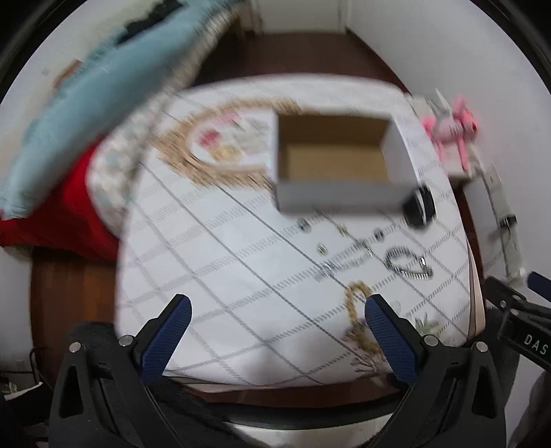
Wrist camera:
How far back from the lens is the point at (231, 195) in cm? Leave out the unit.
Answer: 29.3
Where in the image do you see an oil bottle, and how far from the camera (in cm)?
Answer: not found
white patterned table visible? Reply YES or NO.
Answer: YES
